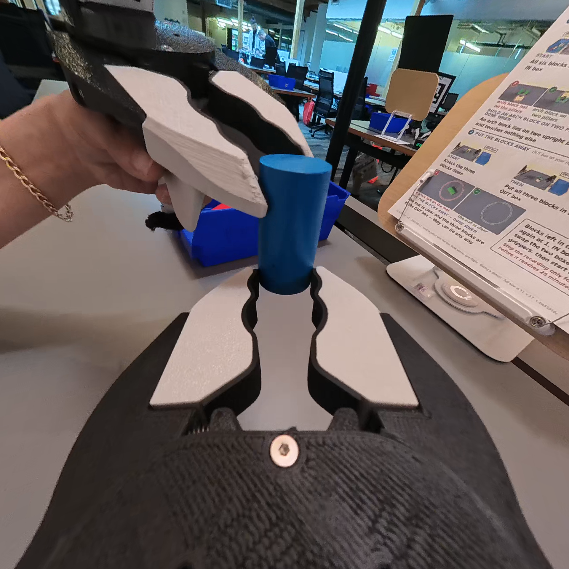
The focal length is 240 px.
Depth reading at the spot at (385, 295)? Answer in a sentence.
The camera is separated from the spot at (385, 295) by 404 mm.
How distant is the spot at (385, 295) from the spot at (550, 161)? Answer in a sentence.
The direct distance between the spot at (550, 161) and the spot at (385, 295) works out to 244 mm.
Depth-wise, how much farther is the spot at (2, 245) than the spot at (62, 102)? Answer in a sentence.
The range offset of the spot at (2, 245) beyond the spot at (62, 102) is 67 mm.
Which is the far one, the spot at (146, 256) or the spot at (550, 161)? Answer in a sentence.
Checking the spot at (146, 256) against the spot at (550, 161), the farther from the camera turns out to be the spot at (146, 256).
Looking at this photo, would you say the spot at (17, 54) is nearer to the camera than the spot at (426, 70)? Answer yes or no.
no
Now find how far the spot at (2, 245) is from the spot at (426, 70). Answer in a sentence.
The 3D distance between the spot at (426, 70) and the spot at (2, 245) comes to 2047 mm.
